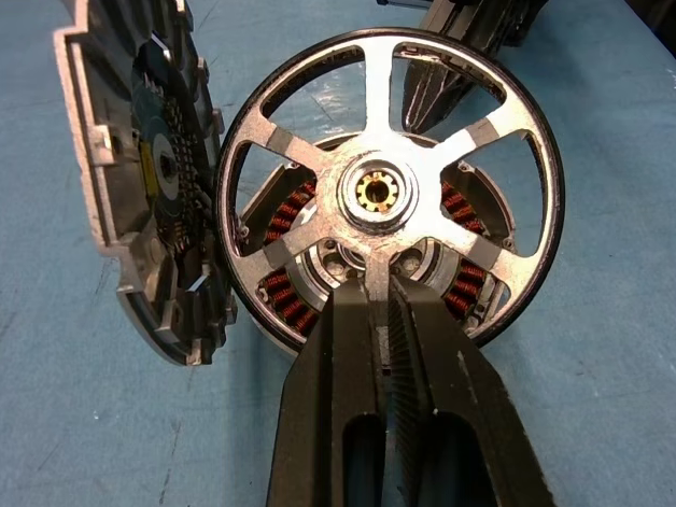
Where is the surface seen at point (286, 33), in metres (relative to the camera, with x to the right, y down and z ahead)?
(-0.032, -0.140, 0.268)

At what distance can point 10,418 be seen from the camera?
0.15 meters

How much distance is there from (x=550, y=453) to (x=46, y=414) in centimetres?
17.4

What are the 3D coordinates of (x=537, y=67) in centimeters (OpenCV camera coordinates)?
(10.7, -10.0, 22.4)

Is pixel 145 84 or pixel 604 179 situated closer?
pixel 145 84

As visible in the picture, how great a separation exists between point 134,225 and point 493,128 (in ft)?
0.27

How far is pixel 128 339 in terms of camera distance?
16.6 centimetres

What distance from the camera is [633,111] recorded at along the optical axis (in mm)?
201

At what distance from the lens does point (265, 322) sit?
0.12 metres

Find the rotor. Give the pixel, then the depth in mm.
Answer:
(388, 194), 104 mm

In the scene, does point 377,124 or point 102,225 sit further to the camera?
point 377,124

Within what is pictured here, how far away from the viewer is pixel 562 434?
12.9 centimetres

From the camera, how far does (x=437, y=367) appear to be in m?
0.07

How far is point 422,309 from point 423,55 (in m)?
0.07

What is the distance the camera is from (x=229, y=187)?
11.0 centimetres

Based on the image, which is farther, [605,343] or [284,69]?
[605,343]

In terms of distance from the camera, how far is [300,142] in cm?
10.6
